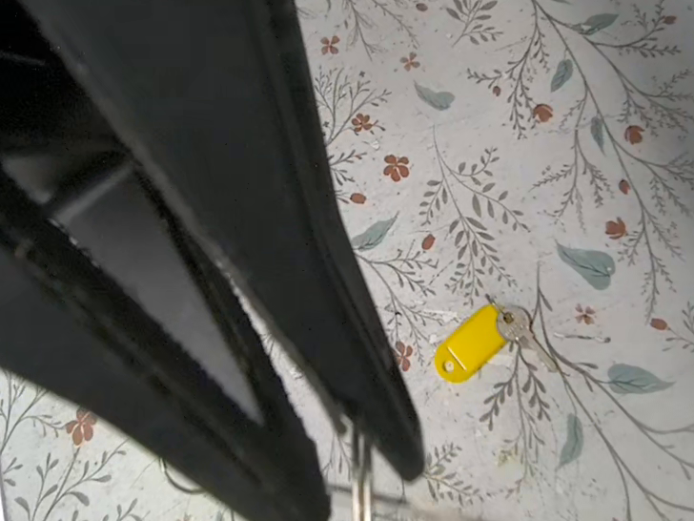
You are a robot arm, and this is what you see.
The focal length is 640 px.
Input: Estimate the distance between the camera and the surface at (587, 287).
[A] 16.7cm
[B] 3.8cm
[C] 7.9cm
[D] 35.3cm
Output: [D] 35.3cm
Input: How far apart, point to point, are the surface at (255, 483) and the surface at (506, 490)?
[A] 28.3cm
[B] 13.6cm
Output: [A] 28.3cm
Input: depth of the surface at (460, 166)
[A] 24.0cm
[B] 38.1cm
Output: [B] 38.1cm
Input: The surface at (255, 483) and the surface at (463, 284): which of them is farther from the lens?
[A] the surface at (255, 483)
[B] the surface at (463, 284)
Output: [B] the surface at (463, 284)
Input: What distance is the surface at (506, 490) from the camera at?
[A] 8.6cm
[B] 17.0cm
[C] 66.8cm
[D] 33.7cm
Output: [D] 33.7cm
